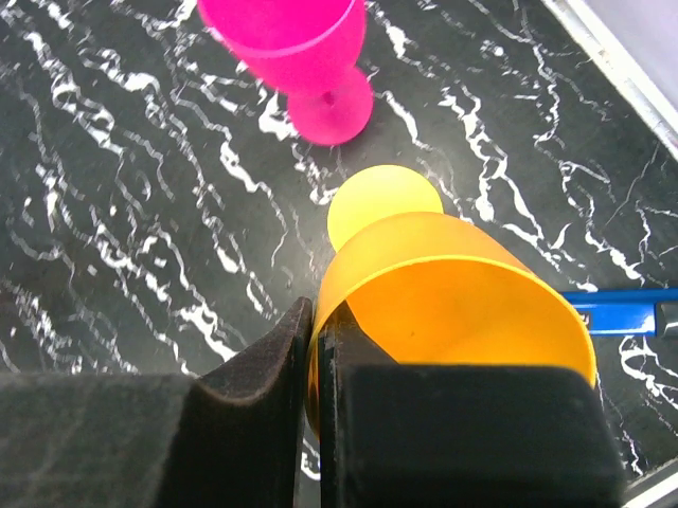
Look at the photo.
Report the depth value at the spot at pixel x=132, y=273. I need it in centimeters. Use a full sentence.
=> The spot at pixel x=132, y=273 appears at a camera distance of 38.1 cm.
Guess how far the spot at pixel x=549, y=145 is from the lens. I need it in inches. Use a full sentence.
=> Relative to the camera, the spot at pixel x=549, y=145 sits at a depth of 13.3 in.
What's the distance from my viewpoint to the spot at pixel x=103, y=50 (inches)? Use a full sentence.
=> Relative to the camera, the spot at pixel x=103, y=50 sits at a depth of 15.3 in.
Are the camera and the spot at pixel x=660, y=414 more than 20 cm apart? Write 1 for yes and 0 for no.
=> 1
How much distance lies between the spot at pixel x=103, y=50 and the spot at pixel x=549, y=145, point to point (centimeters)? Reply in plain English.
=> Straight-line distance, the spot at pixel x=103, y=50 to the spot at pixel x=549, y=145: 41.1 cm.
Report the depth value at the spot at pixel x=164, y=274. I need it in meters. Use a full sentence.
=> In this image, the depth of the spot at pixel x=164, y=274 is roughly 0.378 m.
